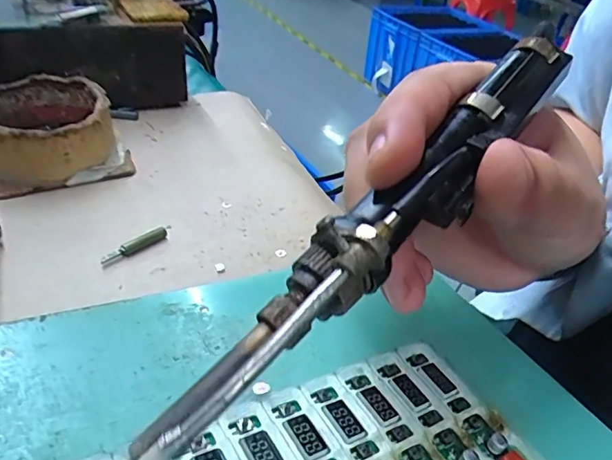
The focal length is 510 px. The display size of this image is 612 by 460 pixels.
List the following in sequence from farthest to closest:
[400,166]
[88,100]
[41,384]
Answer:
[88,100], [41,384], [400,166]

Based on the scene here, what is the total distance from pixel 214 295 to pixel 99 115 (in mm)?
187

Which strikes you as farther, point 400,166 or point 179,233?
point 179,233

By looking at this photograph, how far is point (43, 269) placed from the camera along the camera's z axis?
0.906 feet

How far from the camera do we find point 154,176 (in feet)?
1.179

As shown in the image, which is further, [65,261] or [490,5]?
[490,5]

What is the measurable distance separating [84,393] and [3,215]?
18.3 centimetres

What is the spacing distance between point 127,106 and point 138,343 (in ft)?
0.957

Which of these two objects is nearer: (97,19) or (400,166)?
(400,166)

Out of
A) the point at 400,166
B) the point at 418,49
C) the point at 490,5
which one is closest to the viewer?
the point at 400,166

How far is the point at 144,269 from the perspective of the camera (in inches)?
11.03

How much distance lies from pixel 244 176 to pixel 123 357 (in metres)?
0.206

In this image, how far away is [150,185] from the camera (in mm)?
350

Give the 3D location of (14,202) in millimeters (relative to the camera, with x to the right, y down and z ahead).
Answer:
(-177, -16, 319)

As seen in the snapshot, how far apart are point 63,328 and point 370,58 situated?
8.053 feet

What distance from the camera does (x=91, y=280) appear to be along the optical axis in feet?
0.890

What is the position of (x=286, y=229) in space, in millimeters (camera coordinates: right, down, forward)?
(-12, 0, 321)

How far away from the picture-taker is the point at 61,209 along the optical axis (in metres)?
0.317

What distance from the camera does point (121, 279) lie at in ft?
0.898

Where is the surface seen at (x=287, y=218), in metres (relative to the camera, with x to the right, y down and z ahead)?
(-0.012, -0.007, 0.333)

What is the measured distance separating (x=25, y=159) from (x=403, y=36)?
85.99 inches

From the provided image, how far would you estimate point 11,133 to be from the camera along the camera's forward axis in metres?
0.313

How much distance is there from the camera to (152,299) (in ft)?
0.687
